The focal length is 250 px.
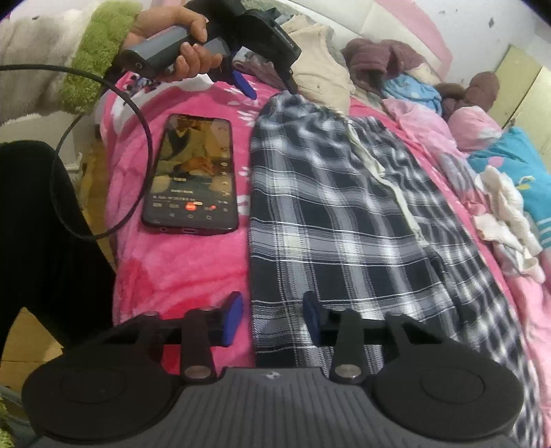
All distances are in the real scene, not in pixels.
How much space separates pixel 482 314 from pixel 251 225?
1.143ft

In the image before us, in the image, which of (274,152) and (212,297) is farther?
(274,152)

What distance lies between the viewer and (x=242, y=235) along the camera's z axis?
0.620 ft

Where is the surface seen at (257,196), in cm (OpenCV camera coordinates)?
(-1.3, -3.3, 21.4)

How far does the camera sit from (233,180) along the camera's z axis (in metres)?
0.218

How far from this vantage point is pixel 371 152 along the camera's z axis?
415 millimetres

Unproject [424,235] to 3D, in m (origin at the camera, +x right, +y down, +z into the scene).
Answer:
(0.199, -0.001, 0.296)

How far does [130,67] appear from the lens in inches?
6.81

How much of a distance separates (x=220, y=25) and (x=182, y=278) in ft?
0.864

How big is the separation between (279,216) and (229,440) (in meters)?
0.181

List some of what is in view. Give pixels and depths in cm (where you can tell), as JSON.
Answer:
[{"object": "black cable", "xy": [138, 114]}, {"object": "pink flowered blanket", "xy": [193, 262], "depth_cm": 16.6}, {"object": "lit phone", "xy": [193, 176], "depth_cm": 20.4}]

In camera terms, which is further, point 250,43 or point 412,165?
point 412,165

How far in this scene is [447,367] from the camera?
0.166 ft

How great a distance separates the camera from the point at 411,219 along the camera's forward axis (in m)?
0.286

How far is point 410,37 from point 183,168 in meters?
1.298

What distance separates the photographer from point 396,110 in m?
0.732

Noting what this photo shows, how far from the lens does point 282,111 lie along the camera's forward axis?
0.345m

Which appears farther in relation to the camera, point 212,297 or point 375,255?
point 375,255
